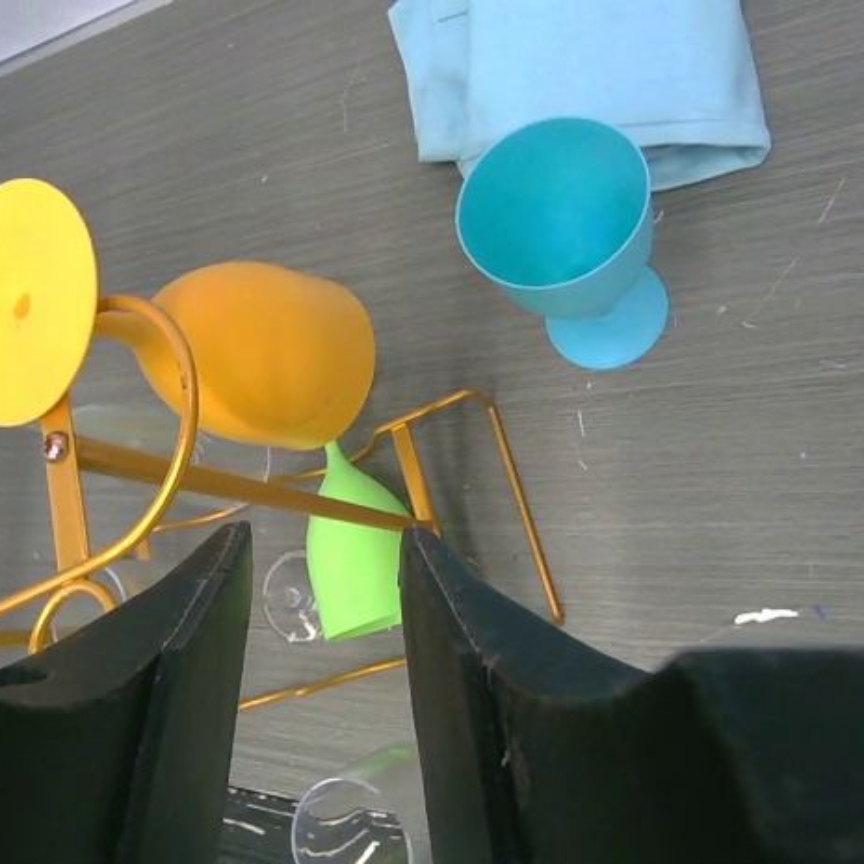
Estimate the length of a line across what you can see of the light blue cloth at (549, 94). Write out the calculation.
Actual size ~ 22.5 cm
Edges: (409, 94), (759, 94)
Apparent size = 759 - 409 = 350 px
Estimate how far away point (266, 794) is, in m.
0.541
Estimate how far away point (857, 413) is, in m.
0.399
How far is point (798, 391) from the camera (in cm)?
41.4
